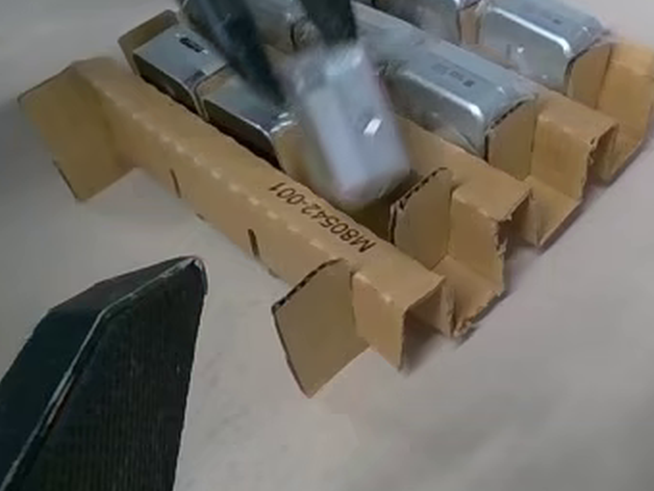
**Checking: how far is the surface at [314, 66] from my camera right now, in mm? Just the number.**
228

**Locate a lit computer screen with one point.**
No lit computer screen in this image

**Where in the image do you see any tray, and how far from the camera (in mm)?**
[343, 272], 218 mm

